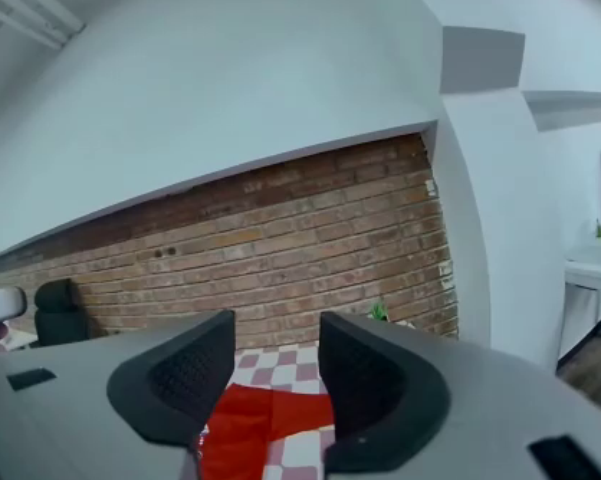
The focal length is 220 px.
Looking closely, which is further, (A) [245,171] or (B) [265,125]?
(A) [245,171]

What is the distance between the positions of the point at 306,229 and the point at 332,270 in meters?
0.175

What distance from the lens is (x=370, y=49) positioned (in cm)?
57.9

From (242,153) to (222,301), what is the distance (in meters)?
0.554

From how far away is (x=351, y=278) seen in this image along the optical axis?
778 mm

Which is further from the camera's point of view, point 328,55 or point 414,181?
point 414,181

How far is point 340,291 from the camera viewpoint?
2.567ft

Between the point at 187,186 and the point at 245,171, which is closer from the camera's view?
the point at 187,186

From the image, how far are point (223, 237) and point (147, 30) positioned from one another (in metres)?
1.069

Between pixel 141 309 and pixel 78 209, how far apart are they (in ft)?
1.753

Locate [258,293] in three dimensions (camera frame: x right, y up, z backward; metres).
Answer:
(-0.154, -0.202, -0.795)

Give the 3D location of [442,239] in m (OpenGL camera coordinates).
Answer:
(0.532, -0.009, -0.753)

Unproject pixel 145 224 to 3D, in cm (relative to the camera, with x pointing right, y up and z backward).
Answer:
(-65.7, 4.8, -79.5)

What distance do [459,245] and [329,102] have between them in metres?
0.655

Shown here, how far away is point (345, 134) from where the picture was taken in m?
0.609

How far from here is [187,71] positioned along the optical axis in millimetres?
603

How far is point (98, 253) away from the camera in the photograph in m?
0.818

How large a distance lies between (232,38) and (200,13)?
10.54 inches

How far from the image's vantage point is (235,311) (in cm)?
80.4

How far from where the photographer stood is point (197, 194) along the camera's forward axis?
0.777m

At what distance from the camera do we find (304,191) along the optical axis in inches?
29.98
